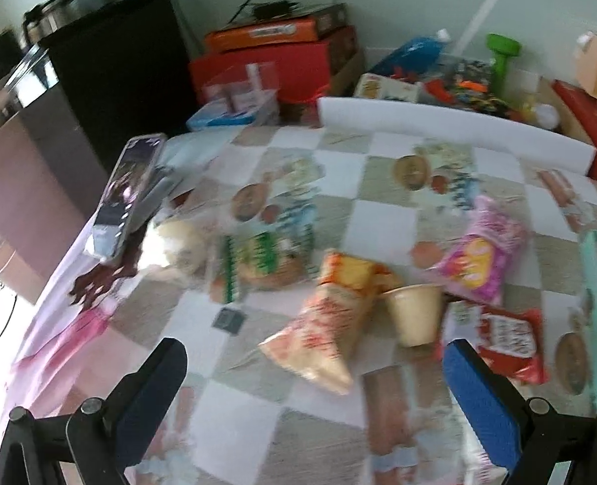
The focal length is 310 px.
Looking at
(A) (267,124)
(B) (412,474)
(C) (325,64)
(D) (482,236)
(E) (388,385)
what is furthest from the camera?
(A) (267,124)

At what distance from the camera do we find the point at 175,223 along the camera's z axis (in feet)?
0.82

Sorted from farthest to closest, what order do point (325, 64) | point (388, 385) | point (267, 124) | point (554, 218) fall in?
point (267, 124), point (325, 64), point (554, 218), point (388, 385)

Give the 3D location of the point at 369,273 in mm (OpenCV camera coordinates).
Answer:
(46, 20, 195)

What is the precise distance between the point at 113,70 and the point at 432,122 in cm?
53.5

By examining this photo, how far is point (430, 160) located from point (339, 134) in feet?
0.38

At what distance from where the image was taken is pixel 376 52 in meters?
0.57

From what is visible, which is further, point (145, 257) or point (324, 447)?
point (145, 257)

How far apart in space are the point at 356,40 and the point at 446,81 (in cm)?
23.3

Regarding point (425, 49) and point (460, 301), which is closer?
point (460, 301)

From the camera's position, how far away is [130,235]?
1.067ft

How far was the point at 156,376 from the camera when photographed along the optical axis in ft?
0.27

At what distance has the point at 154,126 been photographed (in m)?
0.53

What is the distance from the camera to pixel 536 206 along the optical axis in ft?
0.81

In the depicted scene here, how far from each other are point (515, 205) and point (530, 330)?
15.4 centimetres

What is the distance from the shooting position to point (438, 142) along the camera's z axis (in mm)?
327

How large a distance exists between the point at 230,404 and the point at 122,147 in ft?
1.64

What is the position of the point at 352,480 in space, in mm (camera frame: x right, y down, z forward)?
(31, 147, 144)

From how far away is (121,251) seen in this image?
0.982ft

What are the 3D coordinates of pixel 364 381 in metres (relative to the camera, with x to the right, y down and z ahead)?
(0.044, 0.093, 0.186)

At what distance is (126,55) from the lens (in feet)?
1.38

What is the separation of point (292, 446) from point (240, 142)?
1.141ft

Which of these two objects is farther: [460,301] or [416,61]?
[416,61]
